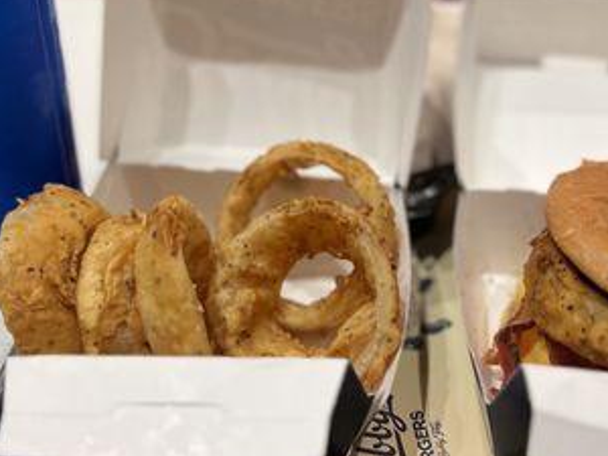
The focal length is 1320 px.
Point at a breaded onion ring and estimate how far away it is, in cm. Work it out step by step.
Pixel: (272, 266)
Edge pixels: (215, 272), (396, 290)
Apparent size = √((396 − 215)² + (290 − 272)²) = 182 px
Actual size ≈ 6.8 cm
Depth = focal length × actual size / apparent size = 1320 × 6.8 / 182 = 49.3 cm
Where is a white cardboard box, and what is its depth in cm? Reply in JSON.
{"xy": [211, 106], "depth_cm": 63.3}
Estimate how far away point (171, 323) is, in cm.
44.9
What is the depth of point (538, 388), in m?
0.415
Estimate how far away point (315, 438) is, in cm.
41.4
